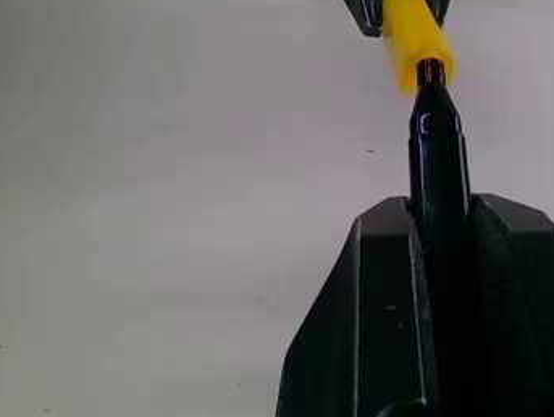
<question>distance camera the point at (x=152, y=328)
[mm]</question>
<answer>216 millimeters</answer>
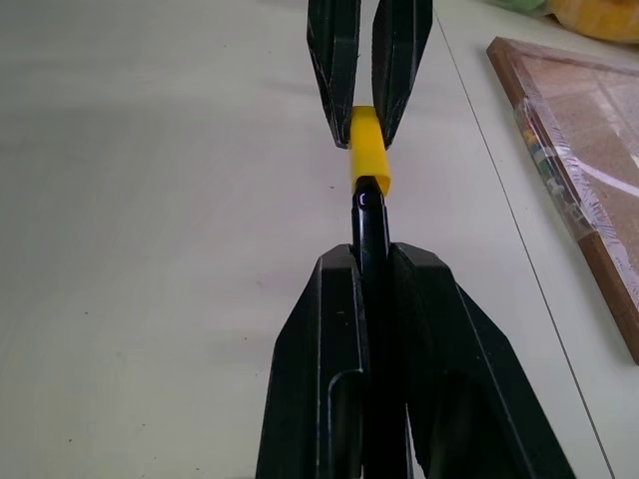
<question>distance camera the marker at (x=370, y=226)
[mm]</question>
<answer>96 millimeters</answer>
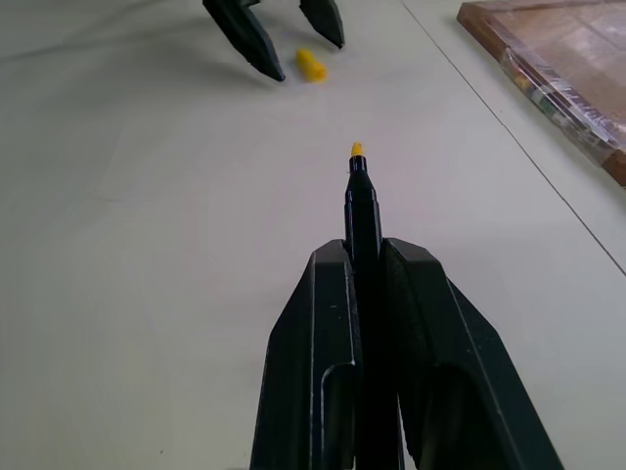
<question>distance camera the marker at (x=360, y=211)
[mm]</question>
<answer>98 millimeters</answer>
